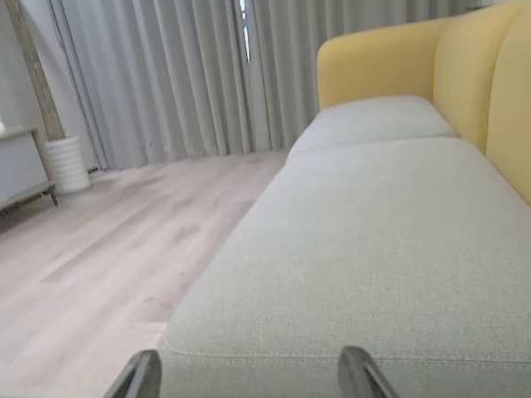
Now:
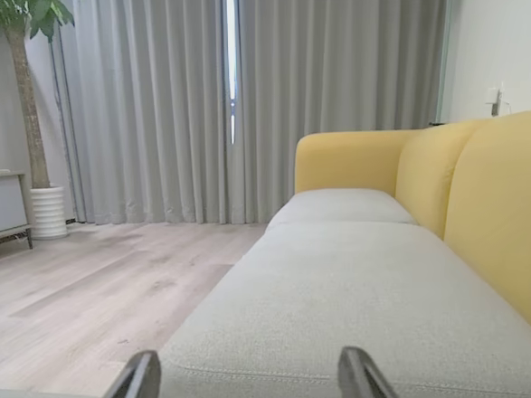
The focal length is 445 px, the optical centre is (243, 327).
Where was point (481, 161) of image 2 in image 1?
[525, 54]
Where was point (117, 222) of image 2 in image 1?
[139, 165]
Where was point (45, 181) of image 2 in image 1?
[60, 132]
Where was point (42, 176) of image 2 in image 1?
[56, 127]
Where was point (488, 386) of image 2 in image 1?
[522, 355]
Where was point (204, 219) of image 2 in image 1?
[228, 150]
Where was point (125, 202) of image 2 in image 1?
[144, 141]
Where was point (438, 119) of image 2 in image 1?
[478, 1]
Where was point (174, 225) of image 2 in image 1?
[196, 161]
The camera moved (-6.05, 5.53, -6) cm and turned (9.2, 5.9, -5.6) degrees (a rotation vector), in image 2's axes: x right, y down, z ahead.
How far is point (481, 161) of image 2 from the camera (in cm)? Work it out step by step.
In image 1: (525, 54)
Lens distortion: too large to triangulate
Estimated depth: about 111.4 cm
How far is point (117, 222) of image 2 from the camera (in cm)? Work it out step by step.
In image 1: (139, 165)
Lens distortion: small
Corrected for the turn = (139, 165) rotated by (-9.2, -5.9, 5.6) degrees = (108, 228)
Shift in x = 108 - 117 = -9 px, too small to triangulate
Estimated depth: about 389.1 cm
